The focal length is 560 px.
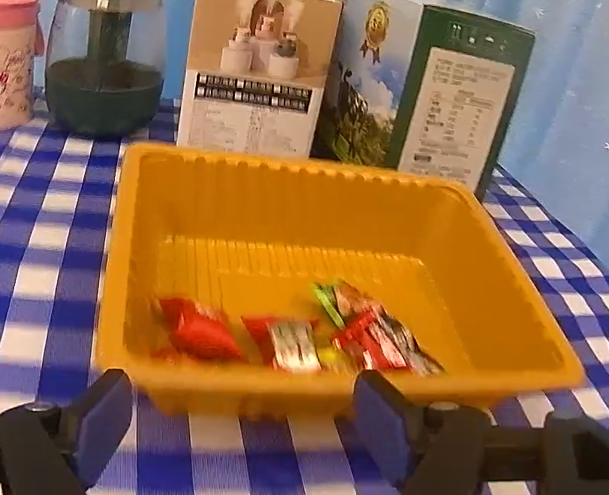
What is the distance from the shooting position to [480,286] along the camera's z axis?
0.39 m

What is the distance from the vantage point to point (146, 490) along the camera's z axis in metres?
0.24

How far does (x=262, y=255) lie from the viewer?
42.0 cm

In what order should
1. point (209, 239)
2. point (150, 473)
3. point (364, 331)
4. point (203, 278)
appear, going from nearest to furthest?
point (150, 473) < point (364, 331) < point (203, 278) < point (209, 239)

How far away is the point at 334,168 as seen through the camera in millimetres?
419

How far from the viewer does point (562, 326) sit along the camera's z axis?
442mm

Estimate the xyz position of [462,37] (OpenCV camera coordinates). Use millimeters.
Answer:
(136, -175, 437)

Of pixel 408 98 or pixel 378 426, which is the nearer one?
pixel 378 426

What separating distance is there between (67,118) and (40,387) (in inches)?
13.11

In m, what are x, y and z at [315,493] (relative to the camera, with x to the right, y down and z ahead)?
(0.008, 0.125, 0.268)

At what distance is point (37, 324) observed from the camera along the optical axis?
311 millimetres

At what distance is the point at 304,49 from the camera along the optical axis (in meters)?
0.49

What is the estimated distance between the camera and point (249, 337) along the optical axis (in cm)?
34.2

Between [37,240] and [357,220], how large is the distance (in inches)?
9.55

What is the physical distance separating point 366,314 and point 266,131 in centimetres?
25.0

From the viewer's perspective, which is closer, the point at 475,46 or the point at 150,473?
the point at 150,473

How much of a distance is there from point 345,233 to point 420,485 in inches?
14.48

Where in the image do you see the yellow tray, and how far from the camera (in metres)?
(508, 264), 0.375 metres
